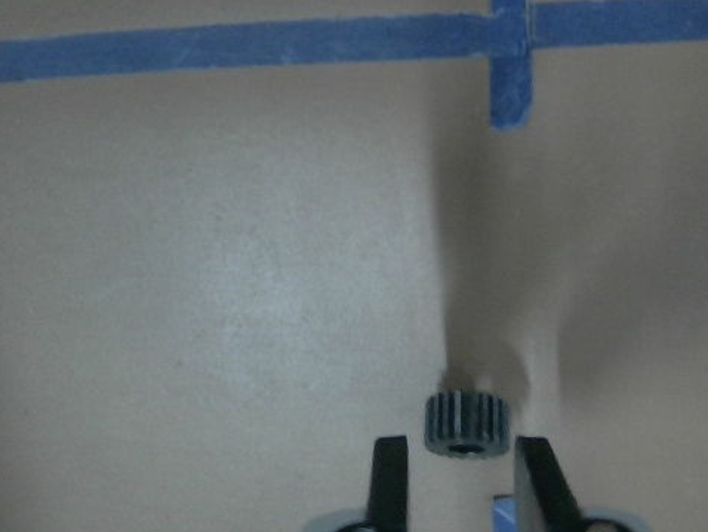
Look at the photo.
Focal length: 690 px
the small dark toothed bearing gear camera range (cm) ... 16
